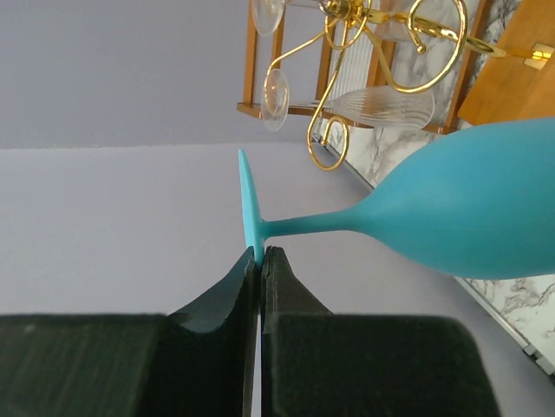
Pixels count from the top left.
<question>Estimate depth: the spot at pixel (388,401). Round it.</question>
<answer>3 centimeters</answer>
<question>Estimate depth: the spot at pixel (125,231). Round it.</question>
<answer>54 centimeters</answer>
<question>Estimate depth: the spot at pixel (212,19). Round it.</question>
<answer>65 centimeters</answer>
